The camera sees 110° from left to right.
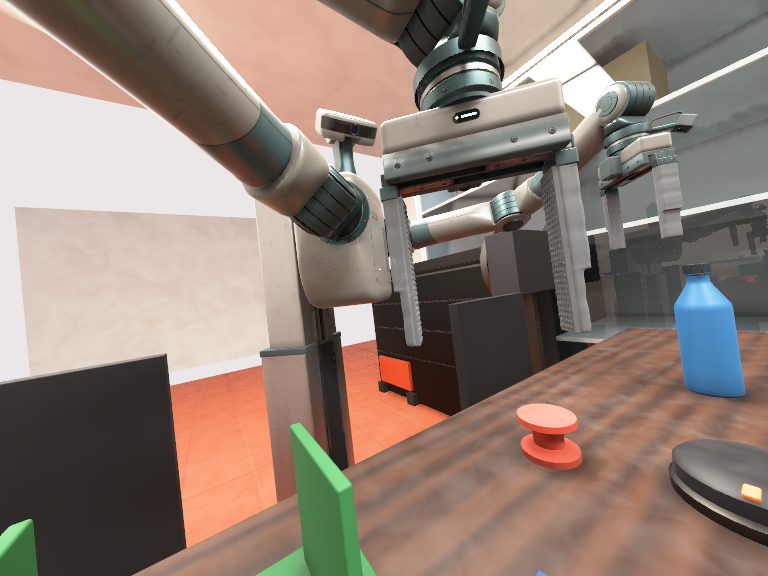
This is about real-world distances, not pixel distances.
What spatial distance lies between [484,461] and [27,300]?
717.4 cm

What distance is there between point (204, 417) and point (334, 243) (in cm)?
311.8

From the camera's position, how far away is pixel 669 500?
0.867 feet

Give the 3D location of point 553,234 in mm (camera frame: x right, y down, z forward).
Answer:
(128, -40, 204)

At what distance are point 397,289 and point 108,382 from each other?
58.6 cm

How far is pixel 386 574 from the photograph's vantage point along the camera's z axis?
0.743 feet

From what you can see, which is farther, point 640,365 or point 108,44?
point 640,365

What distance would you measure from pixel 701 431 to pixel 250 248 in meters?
6.953

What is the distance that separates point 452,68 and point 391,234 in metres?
0.122

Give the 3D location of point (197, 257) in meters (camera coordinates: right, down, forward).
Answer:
(-3.918, -0.641, 5.697)

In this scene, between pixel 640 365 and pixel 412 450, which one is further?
pixel 640 365

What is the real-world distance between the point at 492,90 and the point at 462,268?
1.768 m

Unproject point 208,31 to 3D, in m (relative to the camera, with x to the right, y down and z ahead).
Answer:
(-1.320, -1.929, 2.040)

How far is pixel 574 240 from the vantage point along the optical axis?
0.620 feet

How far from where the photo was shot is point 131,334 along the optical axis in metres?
5.046

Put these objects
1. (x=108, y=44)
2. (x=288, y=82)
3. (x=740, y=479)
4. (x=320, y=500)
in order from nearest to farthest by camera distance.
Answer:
(x=320, y=500) < (x=108, y=44) < (x=740, y=479) < (x=288, y=82)

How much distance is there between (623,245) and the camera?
0.577m

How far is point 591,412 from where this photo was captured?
1.452ft

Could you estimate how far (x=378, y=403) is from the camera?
2590 millimetres

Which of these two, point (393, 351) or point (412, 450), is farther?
point (393, 351)

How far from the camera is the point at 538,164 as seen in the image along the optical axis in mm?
218

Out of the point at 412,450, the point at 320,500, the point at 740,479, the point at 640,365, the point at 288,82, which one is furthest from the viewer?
the point at 288,82

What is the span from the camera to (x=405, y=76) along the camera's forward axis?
269.2cm
